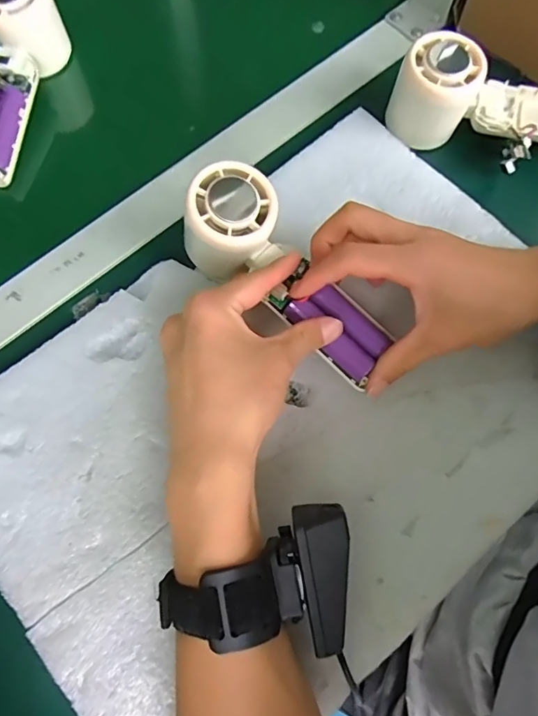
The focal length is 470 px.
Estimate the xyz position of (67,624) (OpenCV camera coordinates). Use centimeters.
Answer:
(-11.5, 15.3, 25.5)

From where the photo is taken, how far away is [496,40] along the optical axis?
1.327 ft

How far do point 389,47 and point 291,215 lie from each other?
187 millimetres

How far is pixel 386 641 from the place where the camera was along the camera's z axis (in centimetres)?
26.0

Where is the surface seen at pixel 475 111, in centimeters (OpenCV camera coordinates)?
(14.9, -17.8, 36.0)

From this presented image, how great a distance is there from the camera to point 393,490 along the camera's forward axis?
0.948 feet

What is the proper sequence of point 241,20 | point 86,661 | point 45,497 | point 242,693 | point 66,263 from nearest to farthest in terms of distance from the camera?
1. point 242,693
2. point 86,661
3. point 45,497
4. point 66,263
5. point 241,20

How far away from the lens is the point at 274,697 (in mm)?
203

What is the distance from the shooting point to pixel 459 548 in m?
0.279

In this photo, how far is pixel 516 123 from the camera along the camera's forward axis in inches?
14.59

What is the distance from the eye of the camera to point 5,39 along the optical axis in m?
0.370

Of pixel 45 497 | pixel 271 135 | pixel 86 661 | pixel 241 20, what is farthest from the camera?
pixel 241 20

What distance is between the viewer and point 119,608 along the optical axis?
25.8 centimetres

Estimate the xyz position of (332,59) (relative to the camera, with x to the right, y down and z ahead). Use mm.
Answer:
(51, -242, 400)

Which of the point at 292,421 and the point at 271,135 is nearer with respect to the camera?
the point at 292,421

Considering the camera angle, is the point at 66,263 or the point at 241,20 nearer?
the point at 66,263

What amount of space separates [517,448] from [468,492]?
0.043 metres

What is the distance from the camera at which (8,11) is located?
0.361 metres

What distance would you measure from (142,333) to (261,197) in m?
0.117

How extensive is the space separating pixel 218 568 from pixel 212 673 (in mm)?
48

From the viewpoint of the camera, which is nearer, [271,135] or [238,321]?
[238,321]

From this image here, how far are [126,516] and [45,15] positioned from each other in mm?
393

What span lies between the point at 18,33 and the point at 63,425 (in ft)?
1.020
